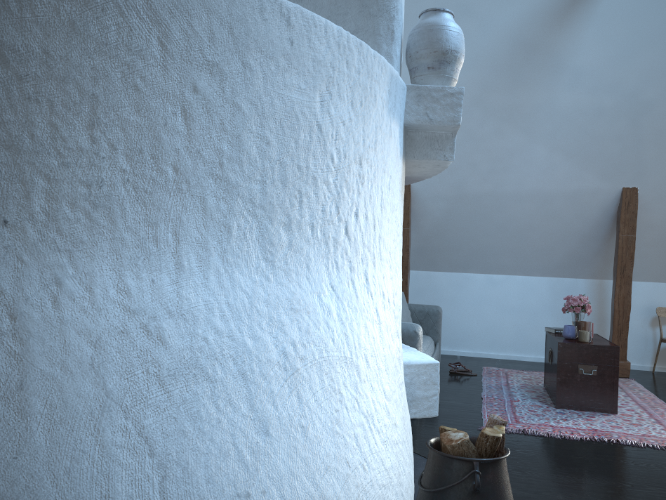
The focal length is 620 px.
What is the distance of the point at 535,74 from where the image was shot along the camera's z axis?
5.58 m

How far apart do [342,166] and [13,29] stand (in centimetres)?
79

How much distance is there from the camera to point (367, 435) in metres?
1.40

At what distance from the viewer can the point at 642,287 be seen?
6752mm

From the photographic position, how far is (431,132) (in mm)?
2137

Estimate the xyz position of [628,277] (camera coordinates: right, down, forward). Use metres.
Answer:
(2.93, 0.27, 6.19)

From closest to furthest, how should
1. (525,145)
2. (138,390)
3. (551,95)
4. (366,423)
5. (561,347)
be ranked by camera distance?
(138,390), (366,423), (561,347), (551,95), (525,145)

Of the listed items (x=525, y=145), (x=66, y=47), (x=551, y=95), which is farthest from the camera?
(x=525, y=145)

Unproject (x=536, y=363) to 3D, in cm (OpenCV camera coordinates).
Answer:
(223, 124, 685)

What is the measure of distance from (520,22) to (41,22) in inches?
196

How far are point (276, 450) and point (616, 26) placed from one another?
5.24 metres

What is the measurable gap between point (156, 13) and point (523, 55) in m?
4.91

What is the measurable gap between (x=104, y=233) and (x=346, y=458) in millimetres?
652

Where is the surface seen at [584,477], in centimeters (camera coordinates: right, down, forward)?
(124, 112, 308)

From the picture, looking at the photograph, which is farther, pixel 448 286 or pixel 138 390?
pixel 448 286

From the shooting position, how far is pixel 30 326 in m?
1.01

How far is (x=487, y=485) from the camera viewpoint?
230 cm

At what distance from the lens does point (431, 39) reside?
206 centimetres

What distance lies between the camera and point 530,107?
5776 millimetres

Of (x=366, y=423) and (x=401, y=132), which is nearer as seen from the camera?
(x=366, y=423)

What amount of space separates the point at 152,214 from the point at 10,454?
1.57ft

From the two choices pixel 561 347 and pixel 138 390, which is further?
pixel 561 347

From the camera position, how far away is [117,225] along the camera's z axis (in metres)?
1.15
